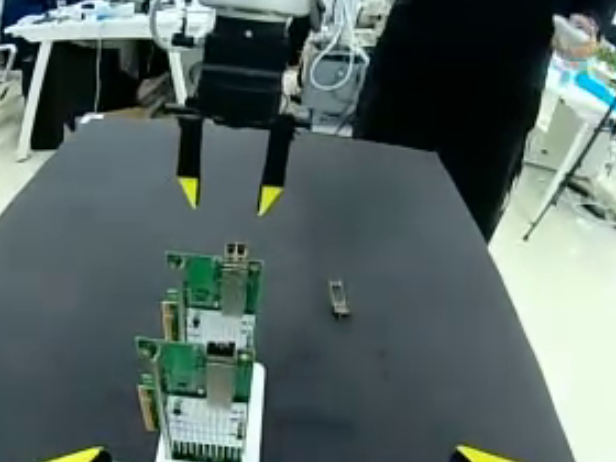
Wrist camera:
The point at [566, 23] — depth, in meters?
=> 0.77m
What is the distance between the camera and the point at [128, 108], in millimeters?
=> 2396mm
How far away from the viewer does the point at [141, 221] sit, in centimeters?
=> 57cm
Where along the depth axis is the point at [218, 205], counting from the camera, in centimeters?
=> 61cm
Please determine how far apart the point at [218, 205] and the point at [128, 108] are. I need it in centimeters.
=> 209cm
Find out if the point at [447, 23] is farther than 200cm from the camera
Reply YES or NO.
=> NO
